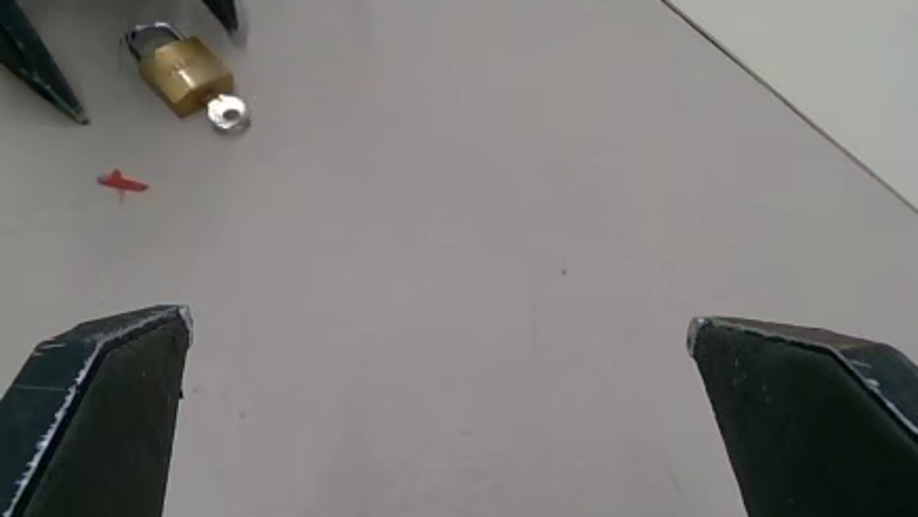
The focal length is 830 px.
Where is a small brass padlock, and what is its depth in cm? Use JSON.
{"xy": [177, 64], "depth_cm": 26.9}
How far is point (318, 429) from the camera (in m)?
0.218
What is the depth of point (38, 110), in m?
0.266
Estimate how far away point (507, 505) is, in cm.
21.1
